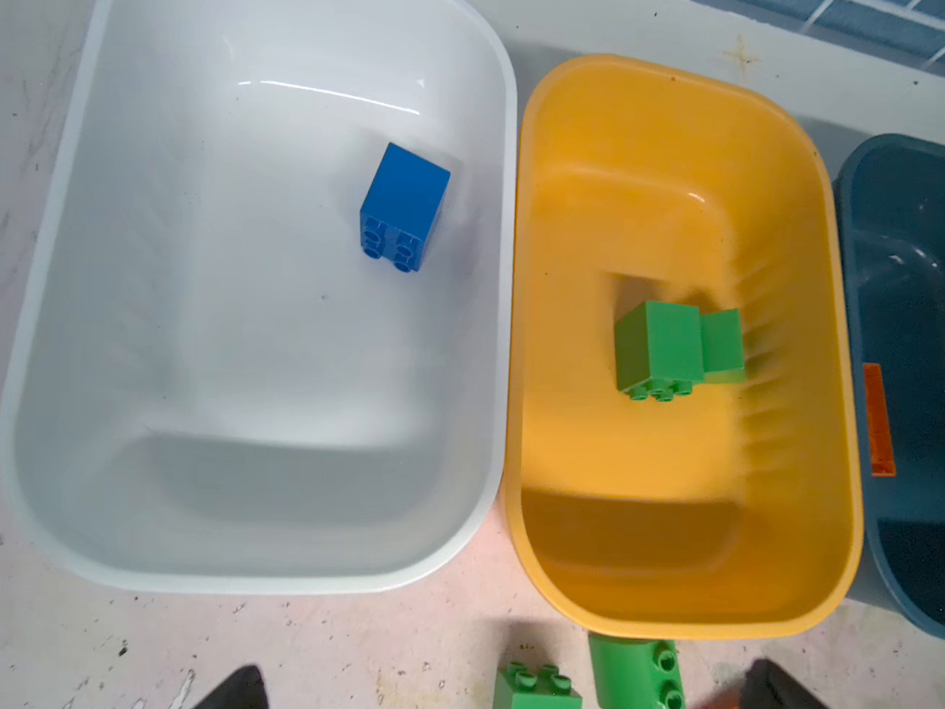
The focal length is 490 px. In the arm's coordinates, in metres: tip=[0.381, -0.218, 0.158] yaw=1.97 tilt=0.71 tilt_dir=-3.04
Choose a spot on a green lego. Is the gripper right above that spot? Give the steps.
Green lego: at (661, 328)
Spot straight below the gripper: (425, 576)
Offset right in the image: about 0.109 m
Offset up in the image: about 0.110 m
Image right, in the arm's axes = (cos(yaw), sin(yaw)) = (cos(1.97), sin(1.97)) = (-0.389, 0.921)
Image up, in the arm's axes = (-sin(yaw), cos(yaw)) = (-0.921, -0.389)
Move = offset right * image right + offset up * image up = 0.109 * (-0.389, 0.921) + 0.110 * (-0.921, -0.389) = (-0.144, 0.058) m
Goal = tip + move = (0.381, -0.218) + (-0.144, 0.058) = (0.237, -0.160) m
Distance to move = sqrt((-0.144)^2 + 0.058^2) = 0.155 m
Lined up (within 0.02 m)? 0.155 >= 0.02, so no
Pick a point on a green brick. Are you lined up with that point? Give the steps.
Green brick: at (724, 361)
Spot straight below the gripper: (425, 576)
Offset right in the image: about 0.145 m
Offset up in the image: about 0.097 m
Image right, in the arm's axes = (cos(yaw), sin(yaw)) = (cos(1.97), sin(1.97)) = (-0.389, 0.921)
Image up, in the arm's axes = (-sin(yaw), cos(yaw)) = (-0.921, -0.389)
Move = offset right * image right + offset up * image up = 0.145 * (-0.389, 0.921) + 0.097 * (-0.921, -0.389) = (-0.146, 0.096) m
Goal = tip + move = (0.381, -0.218) + (-0.146, 0.096) = (0.235, -0.122) m
Distance to move = sqrt((-0.146)^2 + 0.096^2) = 0.175 m
Lined up (within 0.02 m)? 0.175 >= 0.02, so no
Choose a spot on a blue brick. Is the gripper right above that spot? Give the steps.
Blue brick: at (407, 190)
Spot straight below the gripper: (425, 576)
Offset right in the image: about -0.017 m
Offset up in the image: about 0.165 m
Image right, in the arm's axes = (cos(yaw), sin(yaw)) = (cos(1.97), sin(1.97)) = (-0.389, 0.921)
Image up, in the arm's axes = (-sin(yaw), cos(yaw)) = (-0.921, -0.389)
Move = offset right * image right + offset up * image up = -0.017 * (-0.389, 0.921) + 0.165 * (-0.921, -0.389) = (-0.145, -0.080) m
Goal = tip + move = (0.381, -0.218) + (-0.145, -0.080) = (0.236, -0.298) m
Distance to move = sqrt((-0.145)^2 + (-0.080)^2) = 0.166 m
Lined up (within 0.02 m)? 0.166 >= 0.02, so no
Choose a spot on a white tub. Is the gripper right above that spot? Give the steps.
White tub: at (253, 424)
Spot straight below the gripper: (425, 576)
Offset right in the image: about -0.080 m
Offset up in the image: about 0.065 m
Image right, in the arm's axes = (cos(yaw), sin(yaw)) = (cos(1.97), sin(1.97)) = (-0.389, 0.921)
Image up, in the arm's axes = (-sin(yaw), cos(yaw)) = (-0.921, -0.389)
Move = offset right * image right + offset up * image up = -0.080 * (-0.389, 0.921) + 0.065 * (-0.921, -0.389) = (-0.029, -0.099) m
Goal = tip + move = (0.381, -0.218) + (-0.029, -0.099) = (0.352, -0.317) m
Distance to move = sqrt((-0.029)^2 + (-0.099)^2) = 0.103 m
Lined up (within 0.02 m)? 0.103 >= 0.02, so no
